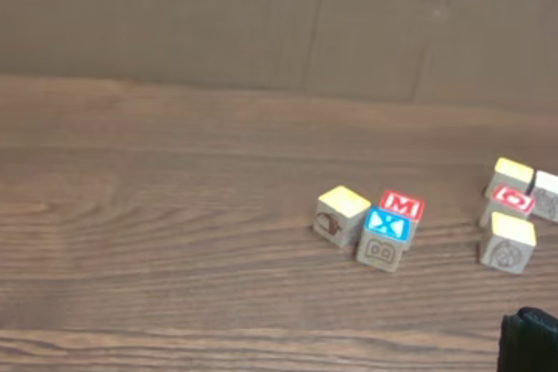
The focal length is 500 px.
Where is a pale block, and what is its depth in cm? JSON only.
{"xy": [340, 209], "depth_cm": 37.2}
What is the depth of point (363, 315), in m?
0.323
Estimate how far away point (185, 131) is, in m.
0.512
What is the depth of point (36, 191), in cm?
40.0
